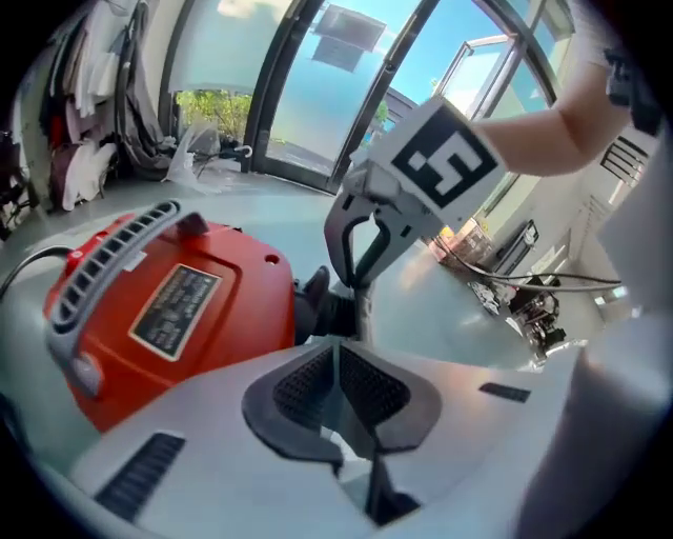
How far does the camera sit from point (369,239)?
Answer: ~104.3 centimeters
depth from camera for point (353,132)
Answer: ~93.2 centimeters
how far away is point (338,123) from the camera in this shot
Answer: ~89.5 centimeters
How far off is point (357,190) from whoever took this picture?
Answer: ~13.3 centimeters
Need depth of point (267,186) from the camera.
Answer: ~100.5 centimeters
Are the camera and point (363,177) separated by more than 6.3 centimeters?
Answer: yes
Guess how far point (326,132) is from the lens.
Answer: ~93.7 centimeters
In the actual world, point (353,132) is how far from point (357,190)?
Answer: ~121.9 centimeters
